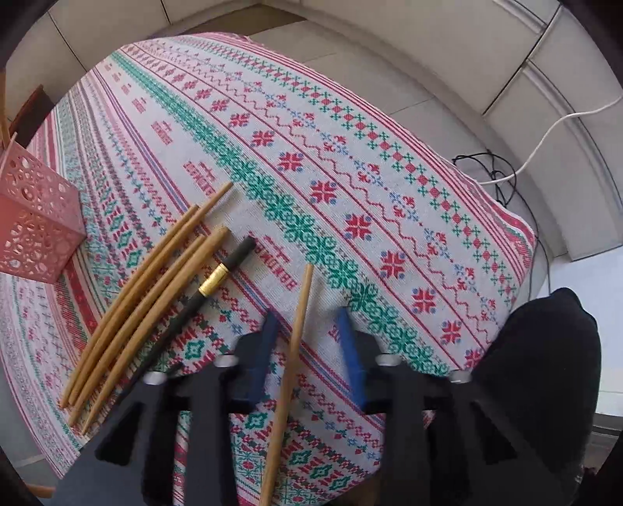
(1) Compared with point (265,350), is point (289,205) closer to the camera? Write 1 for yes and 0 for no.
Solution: 0
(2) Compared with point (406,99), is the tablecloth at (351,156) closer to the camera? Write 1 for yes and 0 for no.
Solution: 1
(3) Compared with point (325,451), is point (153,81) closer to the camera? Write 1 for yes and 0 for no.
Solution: 0
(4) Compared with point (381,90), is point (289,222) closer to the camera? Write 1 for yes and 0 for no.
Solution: 1
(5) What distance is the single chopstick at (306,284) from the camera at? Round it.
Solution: 12 centimeters
